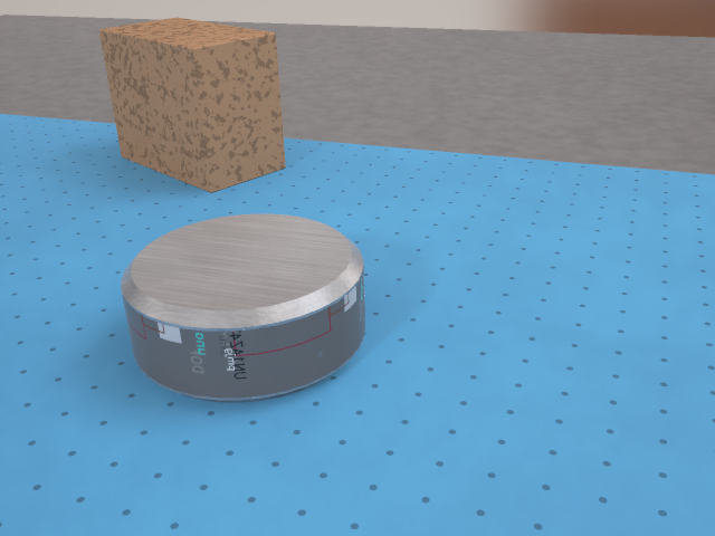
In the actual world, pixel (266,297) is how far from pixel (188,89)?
roughly 201 millimetres
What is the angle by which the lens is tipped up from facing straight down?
roughly 63°
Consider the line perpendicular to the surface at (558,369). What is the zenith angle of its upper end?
roughly 0°
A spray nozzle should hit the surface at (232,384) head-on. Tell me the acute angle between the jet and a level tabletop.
roughly 0°
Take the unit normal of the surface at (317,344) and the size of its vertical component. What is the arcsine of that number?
roughly 0°
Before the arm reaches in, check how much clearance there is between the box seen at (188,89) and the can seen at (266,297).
roughly 116 millimetres
